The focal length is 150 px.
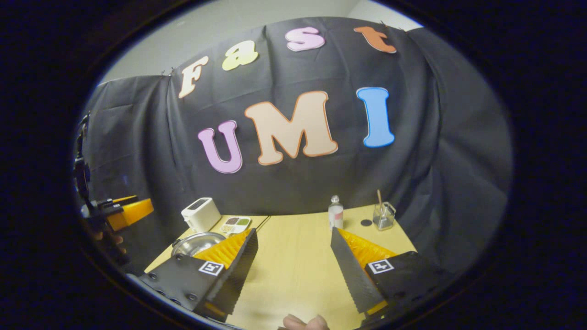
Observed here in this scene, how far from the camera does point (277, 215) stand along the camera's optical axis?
2.577 feet

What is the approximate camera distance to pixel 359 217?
62.2cm

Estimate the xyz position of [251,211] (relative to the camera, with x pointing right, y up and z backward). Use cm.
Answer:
(-24.3, -28.1, -79.4)

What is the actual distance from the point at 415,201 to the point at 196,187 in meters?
1.367

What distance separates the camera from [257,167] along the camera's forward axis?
27.31 inches

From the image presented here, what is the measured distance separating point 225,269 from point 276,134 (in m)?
0.607

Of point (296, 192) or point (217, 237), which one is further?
point (296, 192)

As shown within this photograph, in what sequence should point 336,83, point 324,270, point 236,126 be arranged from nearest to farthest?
point 324,270 < point 336,83 < point 236,126

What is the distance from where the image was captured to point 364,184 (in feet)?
2.139

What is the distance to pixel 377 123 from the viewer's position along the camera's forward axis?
0.540 meters

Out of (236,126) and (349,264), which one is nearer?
(349,264)

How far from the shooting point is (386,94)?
0.480m

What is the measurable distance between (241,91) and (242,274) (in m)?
0.732

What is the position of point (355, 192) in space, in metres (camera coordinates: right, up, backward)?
(0.302, -0.132, -0.674)

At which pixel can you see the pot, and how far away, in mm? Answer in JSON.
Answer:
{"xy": [195, 244], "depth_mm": 466}

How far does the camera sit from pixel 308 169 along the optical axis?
2.170ft

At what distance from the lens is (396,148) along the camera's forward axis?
562mm

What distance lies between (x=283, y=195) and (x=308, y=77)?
64.3cm
